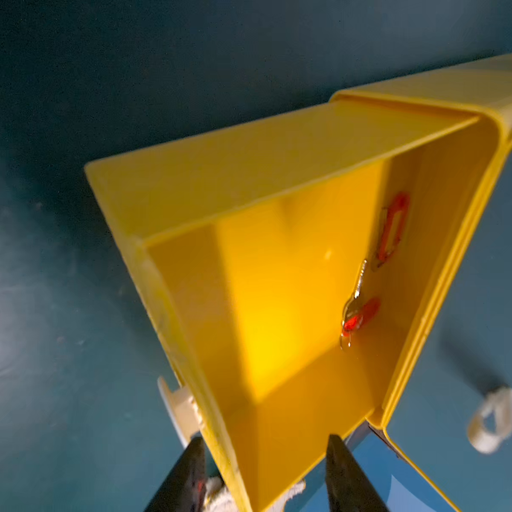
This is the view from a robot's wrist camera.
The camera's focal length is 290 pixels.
Query: Please estimate how far the white handle at 500,400 lies ahead of the gripper tips along its pointing axis. Report lengths in centimeters. Just the number.
Result: 1.6
Query: For the white handle at 500,400, what's the left/right correction for the gripper (centimeters)?
Result: right: 9.1
